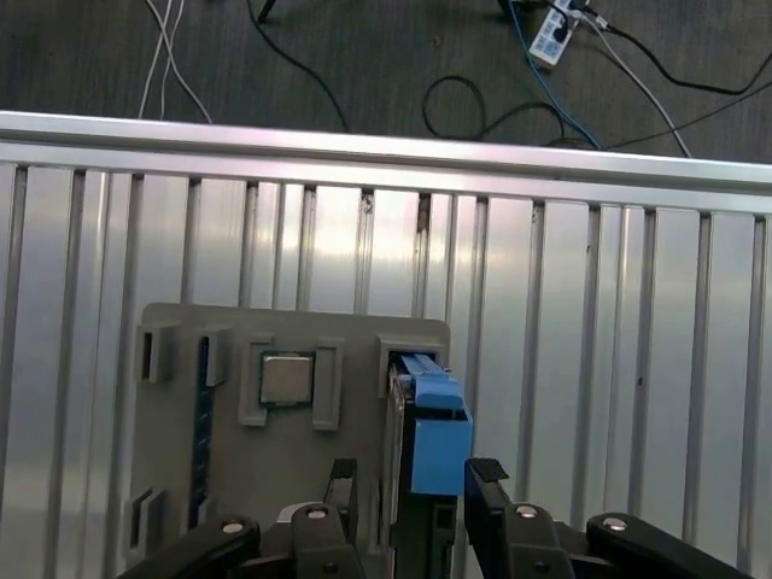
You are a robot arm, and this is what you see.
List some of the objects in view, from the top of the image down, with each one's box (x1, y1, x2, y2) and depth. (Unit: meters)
white power strip: [530, 0, 579, 69]; 1.175 m
black cable: [422, 75, 566, 140]; 1.189 m
blue plastic connector: [402, 355, 473, 496]; 0.170 m

